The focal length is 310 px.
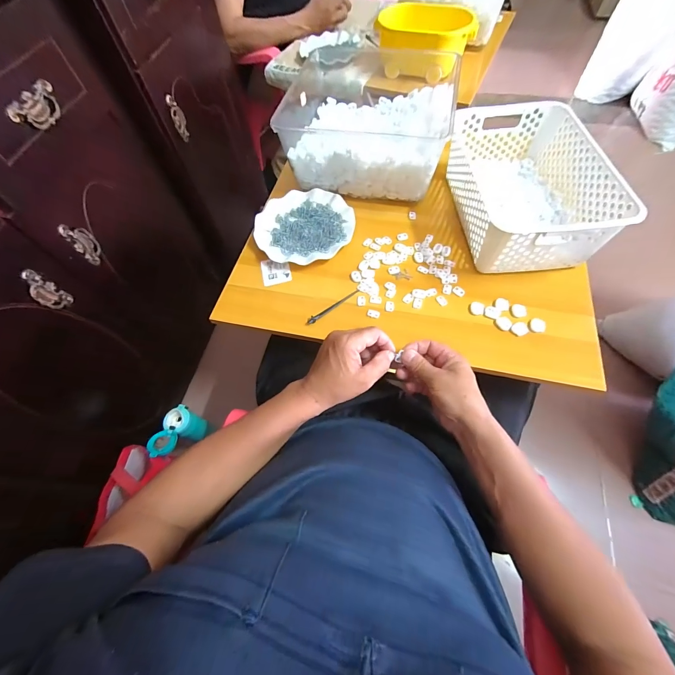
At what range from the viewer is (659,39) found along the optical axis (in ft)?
4.386

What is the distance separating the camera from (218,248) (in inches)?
37.58

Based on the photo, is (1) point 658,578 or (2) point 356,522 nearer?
(2) point 356,522

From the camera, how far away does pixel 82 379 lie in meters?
0.680

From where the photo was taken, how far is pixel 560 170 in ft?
1.854

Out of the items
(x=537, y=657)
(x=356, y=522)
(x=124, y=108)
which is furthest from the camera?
(x=124, y=108)

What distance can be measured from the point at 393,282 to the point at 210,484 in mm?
394

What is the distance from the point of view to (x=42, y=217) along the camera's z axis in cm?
50.8

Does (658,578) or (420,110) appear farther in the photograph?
(658,578)

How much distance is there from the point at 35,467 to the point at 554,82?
2.625 metres

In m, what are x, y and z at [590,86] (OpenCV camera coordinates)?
(1.289, -1.281, 1.602)

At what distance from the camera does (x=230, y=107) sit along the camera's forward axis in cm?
88.7

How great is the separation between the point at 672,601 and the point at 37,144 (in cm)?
190.6

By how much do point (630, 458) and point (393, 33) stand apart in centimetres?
123.3

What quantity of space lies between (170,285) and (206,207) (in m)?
0.242

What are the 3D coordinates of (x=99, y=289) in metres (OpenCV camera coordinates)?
(-0.493, -0.098, 0.650)

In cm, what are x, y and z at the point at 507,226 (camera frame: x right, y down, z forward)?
(24.3, -15.9, 45.0)

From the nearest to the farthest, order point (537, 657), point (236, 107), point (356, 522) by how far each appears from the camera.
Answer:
point (356, 522), point (537, 657), point (236, 107)

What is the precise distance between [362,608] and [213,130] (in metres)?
1.027

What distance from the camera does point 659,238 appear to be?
153.4 cm

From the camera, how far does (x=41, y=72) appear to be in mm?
476

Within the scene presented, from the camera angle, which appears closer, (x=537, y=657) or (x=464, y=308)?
(x=537, y=657)

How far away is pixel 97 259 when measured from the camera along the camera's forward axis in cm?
60.7
